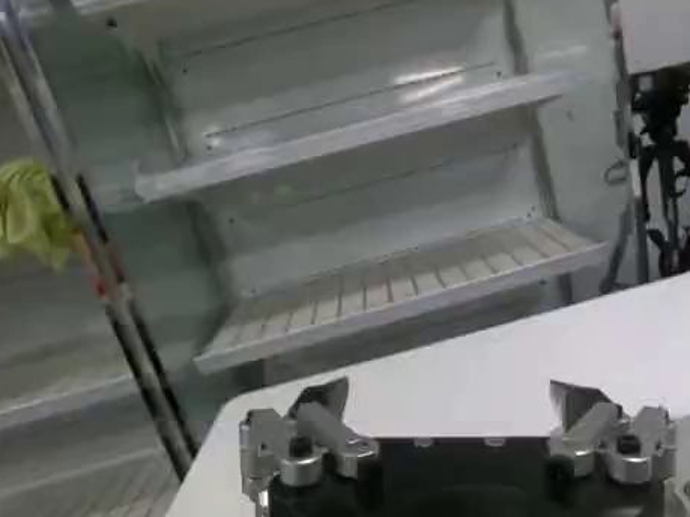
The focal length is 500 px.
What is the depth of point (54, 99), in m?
0.819
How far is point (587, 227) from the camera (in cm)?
120.2
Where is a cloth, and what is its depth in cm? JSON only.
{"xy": [21, 211], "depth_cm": 90.1}
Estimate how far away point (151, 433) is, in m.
1.383
